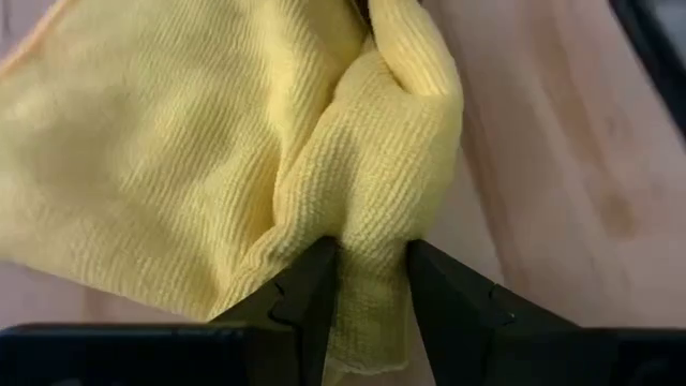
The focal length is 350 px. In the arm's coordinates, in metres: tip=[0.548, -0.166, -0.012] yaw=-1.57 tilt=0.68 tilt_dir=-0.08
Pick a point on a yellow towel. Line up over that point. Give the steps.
Yellow towel: at (227, 130)
Where the gripper would land: (378, 256)
Gap right in the picture ≈ -0.050 m
Gap up in the picture ≈ 0.042 m
Picture right, in the arm's axes = (cos(yaw), sin(yaw)) = (cos(-1.57), sin(-1.57)) = (0.001, -1.000)
Picture up, in the arm's axes = (-sin(yaw), cos(yaw)) = (1.000, 0.001)
Move = gap right × picture right + gap up × picture up = -0.050 × (0.001, -1.000) + 0.042 × (1.000, 0.001) = (0.042, 0.050) m
Target = tip + move = (0.548, -0.166) + (0.042, 0.050) = (0.590, -0.116) m
Length of the move = √(0.042² + 0.050²) = 0.065 m
Lined up before the move (within 0.02 m)? 0.065 ≥ 0.02, so no
